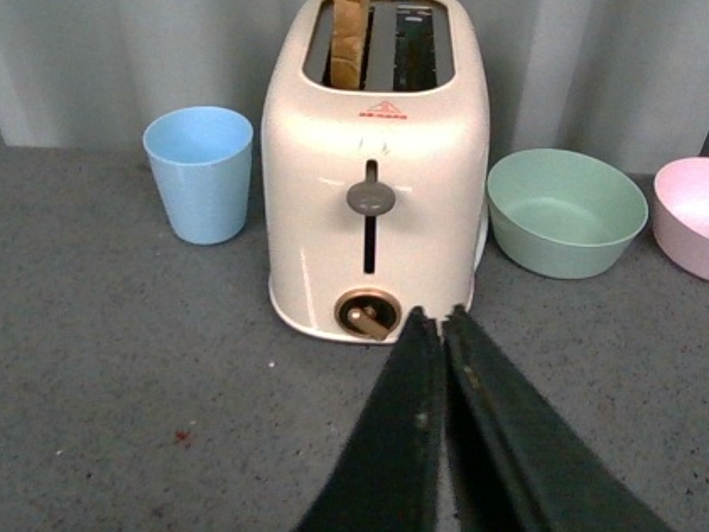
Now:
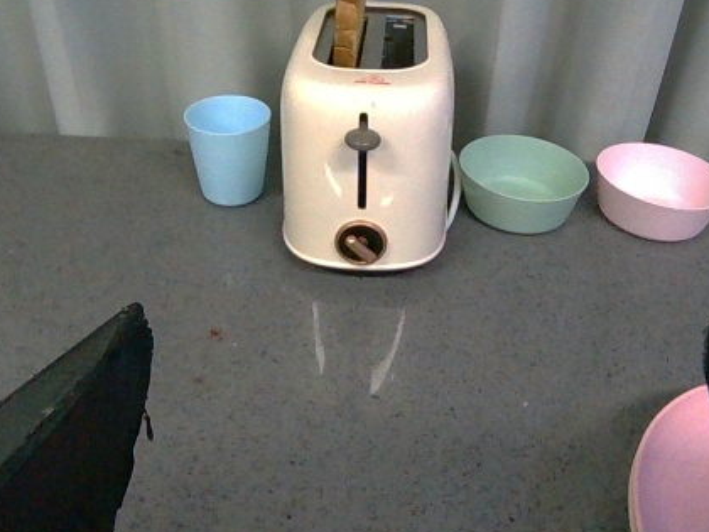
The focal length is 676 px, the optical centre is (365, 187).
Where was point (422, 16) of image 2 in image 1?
[443, 6]
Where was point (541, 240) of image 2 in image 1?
[587, 287]
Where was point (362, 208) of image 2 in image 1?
[369, 274]
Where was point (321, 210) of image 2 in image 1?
[318, 273]
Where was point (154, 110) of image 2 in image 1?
[115, 116]
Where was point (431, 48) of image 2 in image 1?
[457, 58]
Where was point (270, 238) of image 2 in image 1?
[255, 291]
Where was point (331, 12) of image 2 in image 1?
[328, 3]
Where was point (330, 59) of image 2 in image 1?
[326, 74]
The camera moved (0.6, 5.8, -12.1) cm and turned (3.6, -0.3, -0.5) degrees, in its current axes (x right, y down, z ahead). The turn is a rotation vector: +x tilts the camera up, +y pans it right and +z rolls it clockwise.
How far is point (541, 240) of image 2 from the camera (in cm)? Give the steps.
In image 1: (587, 287)
Lens distortion: small
Corrected for the turn = (587, 287) rotated by (-3.6, 0.3, 0.5) degrees = (592, 333)
Parallax in y = 333 − 240 = 93 px
Pixels from centre = 333 − 187 = 146 px
Depth = (focal length × move down − pixels from centre × move ahead) ÷ parallax = (676 × 5.8 − 146 × (-12.1)) ÷ 93 = (3920.8 − (-1766.6)) ÷ 93 = 5687.4 ÷ 93 = 61.2 cm
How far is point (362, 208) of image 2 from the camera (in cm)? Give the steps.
In image 1: (369, 274)
Lens distortion: small
Corrected for the turn = (369, 274) rotated by (-3.6, 0.3, 0.5) degrees = (372, 318)
Parallax in y = 318 − 208 = 110 px
Pixels from centre = 318 − 187 = 131 px
Depth = (focal length × move down − pixels from centre × move ahead) ÷ parallax = (676 × 5.8 − 131 × (-12.1)) ÷ 110 = (3920.8 − (-1585.1)) ÷ 110 = 5505.9 ÷ 110 = 50.1 cm
